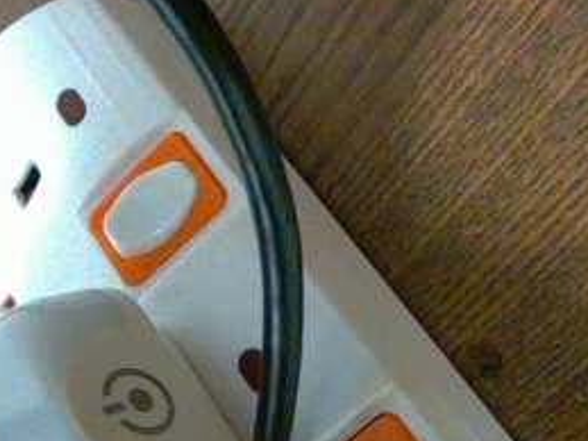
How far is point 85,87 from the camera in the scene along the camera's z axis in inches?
4.85

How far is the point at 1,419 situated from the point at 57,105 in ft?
0.192

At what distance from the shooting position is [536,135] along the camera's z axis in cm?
10.4

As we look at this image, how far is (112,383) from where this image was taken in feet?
0.288

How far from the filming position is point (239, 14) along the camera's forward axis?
0.442 ft

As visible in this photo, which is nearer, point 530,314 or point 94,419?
point 94,419

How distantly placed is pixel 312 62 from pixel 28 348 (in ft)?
0.216

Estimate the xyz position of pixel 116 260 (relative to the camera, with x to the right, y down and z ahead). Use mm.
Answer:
(-28, 6, 118)

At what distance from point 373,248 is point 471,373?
25 millimetres

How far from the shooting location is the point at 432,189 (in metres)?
0.114

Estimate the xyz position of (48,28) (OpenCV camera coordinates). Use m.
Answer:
(-0.041, -0.032, 0.128)

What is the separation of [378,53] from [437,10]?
0.038 feet

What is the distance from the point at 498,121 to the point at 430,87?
12mm

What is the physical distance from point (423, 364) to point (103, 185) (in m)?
0.058

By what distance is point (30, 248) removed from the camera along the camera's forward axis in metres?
0.133

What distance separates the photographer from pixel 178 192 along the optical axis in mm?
114

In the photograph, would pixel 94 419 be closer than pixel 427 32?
Yes

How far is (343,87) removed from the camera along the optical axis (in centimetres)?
12.2

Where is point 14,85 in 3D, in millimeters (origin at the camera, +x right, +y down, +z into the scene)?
(-48, -23, 132)

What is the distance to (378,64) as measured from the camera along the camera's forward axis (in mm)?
118
